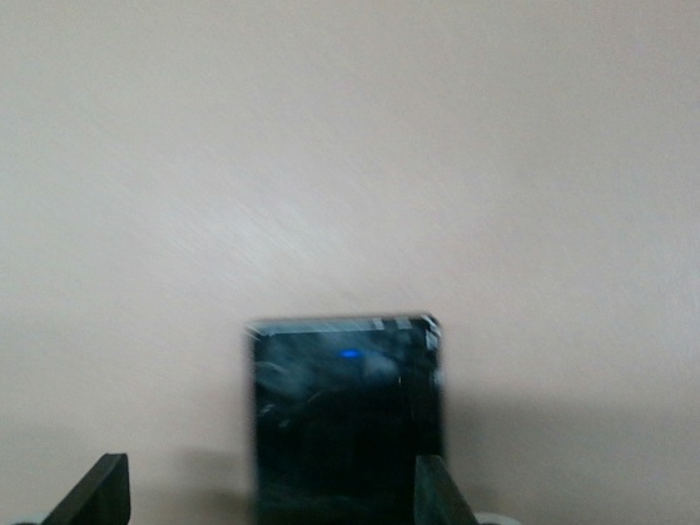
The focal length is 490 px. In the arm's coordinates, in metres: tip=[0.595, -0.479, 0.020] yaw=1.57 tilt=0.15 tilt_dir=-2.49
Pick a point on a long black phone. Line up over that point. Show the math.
Long black phone: pixel (343, 441)
Going straight down, the gripper lands at: (282, 444)
Gap right in the picture ≈ 0.024 m
Gap up in the picture ≈ 0.001 m
Picture right, in the arm's axes = (cos(yaw), sin(yaw)) = (cos(1.57), sin(1.57)) = (0.001, 1.000)
Picture up, in the arm's axes = (-sin(yaw), cos(yaw)) = (-1.000, 0.001)
Move = gap right * picture right + gap up * picture up = 0.024 * (0.001, 1.000) + 0.001 * (-1.000, 0.001) = (-0.001, 0.024) m
Goal = tip + move = (0.595, -0.479) + (-0.001, 0.024) = (0.594, -0.455) m
Length of the move = sqrt((-0.001)^2 + 0.024^2) = 0.024 m
Lined up already (within 0.02 m)? 0.024 >= 0.02, so no
